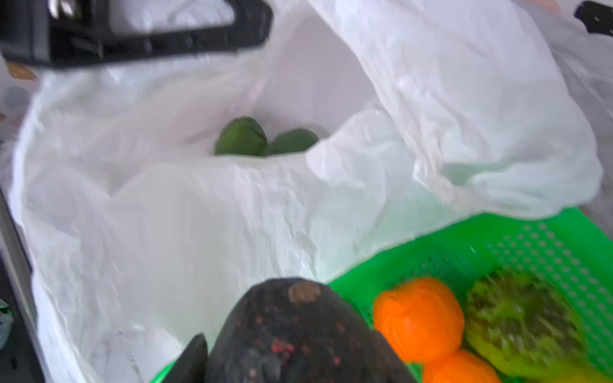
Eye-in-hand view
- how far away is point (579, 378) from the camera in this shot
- 227 mm
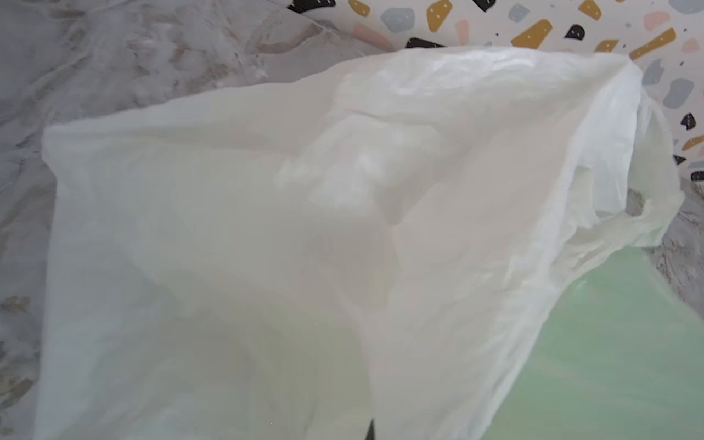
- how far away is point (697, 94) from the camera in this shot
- 471 mm
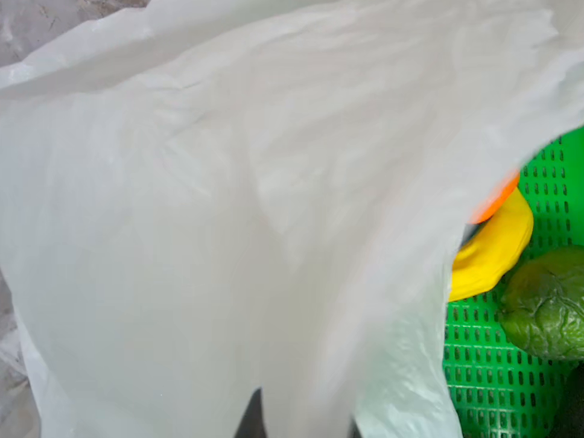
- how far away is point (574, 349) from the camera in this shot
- 225 mm
